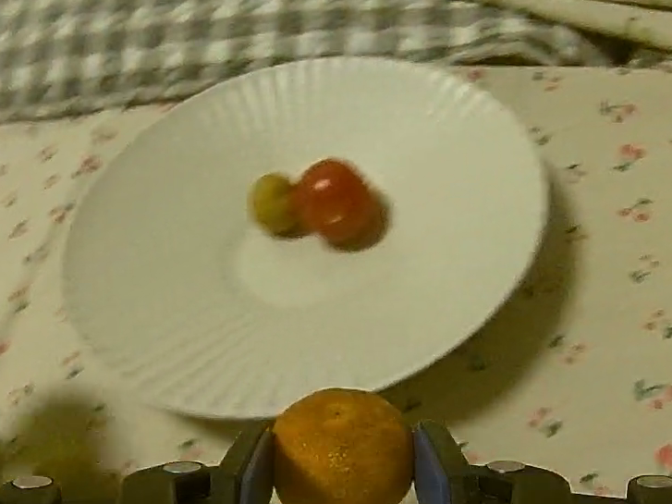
- A caption banner slides in from one edge of the photo. From which edge, top or bottom, must it come to cover the red tomato @ (335, 205) before the yellowish fruit @ (345, 451)?
- Top.
- Stretching a string straight from the camera to each, which of the red tomato @ (335, 205) or the yellowish fruit @ (345, 451) needs less string?
- The yellowish fruit.
- If the lens is focused on the red tomato @ (335, 205), should I tell the photographer to turn the focus nearer or farther to sharpen the yellowish fruit @ (345, 451)?
- Nearer.
- Reading the photo row by row from the bottom, which of the red tomato @ (335, 205) or the yellowish fruit @ (345, 451) would you reach first?
- The yellowish fruit.
